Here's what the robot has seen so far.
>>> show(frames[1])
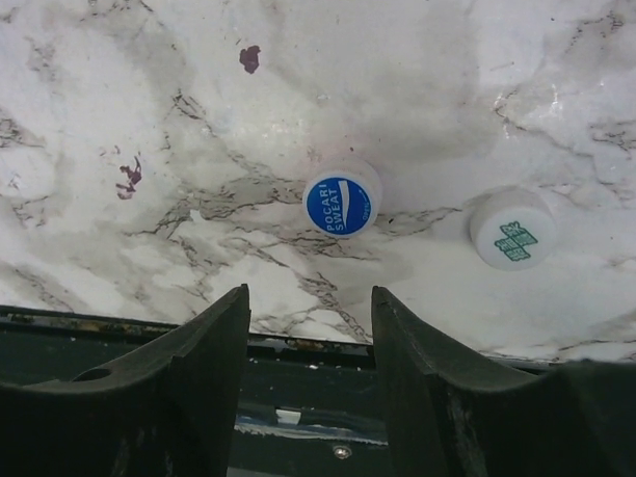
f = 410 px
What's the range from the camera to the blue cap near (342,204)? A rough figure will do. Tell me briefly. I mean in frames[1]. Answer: 155 mm.
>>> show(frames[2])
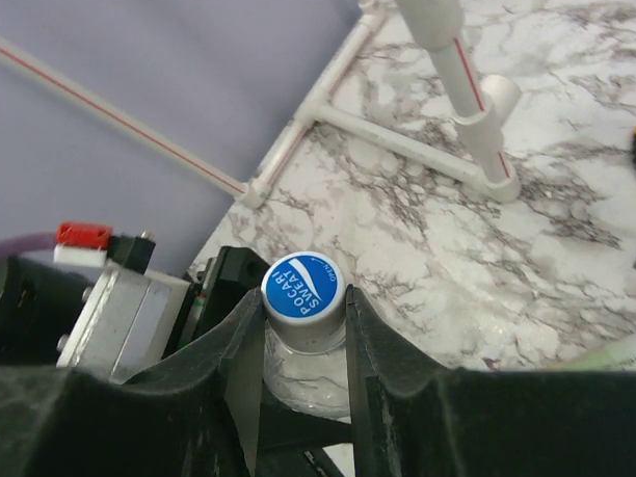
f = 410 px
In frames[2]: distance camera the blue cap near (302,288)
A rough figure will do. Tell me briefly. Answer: It's roughly 136 mm from the lens.
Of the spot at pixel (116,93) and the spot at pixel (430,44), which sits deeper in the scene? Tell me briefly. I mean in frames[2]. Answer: The spot at pixel (116,93) is further away.
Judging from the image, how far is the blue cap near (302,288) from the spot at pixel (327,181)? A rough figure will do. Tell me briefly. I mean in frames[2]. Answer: Roughly 522 mm.
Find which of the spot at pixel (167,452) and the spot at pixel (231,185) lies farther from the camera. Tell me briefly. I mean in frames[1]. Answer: The spot at pixel (231,185) is the more distant one.
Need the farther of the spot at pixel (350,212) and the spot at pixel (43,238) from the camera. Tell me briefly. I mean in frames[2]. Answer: The farther one is the spot at pixel (350,212).
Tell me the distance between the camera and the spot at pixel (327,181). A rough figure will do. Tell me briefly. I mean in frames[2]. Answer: It's 647 mm away.
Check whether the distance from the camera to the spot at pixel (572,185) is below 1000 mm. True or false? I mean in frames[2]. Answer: True.
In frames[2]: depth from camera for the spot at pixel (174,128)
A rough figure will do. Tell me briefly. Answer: Approximately 670 mm.
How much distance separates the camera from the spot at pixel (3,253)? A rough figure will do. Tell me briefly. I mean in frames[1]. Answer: About 234 mm from the camera.
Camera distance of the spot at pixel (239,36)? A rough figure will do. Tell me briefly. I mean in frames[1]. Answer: Approximately 145 mm.
